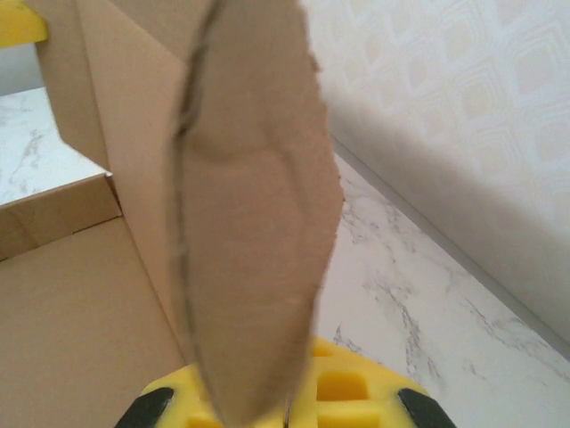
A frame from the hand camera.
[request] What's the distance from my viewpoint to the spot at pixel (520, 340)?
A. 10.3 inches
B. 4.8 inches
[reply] A. 10.3 inches
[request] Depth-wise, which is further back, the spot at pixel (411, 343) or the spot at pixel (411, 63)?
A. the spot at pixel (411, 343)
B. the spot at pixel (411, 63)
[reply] B. the spot at pixel (411, 63)
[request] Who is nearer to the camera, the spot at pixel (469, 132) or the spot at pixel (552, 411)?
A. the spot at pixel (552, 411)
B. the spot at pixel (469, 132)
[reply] A. the spot at pixel (552, 411)
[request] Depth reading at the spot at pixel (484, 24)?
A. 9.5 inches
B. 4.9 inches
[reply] A. 9.5 inches
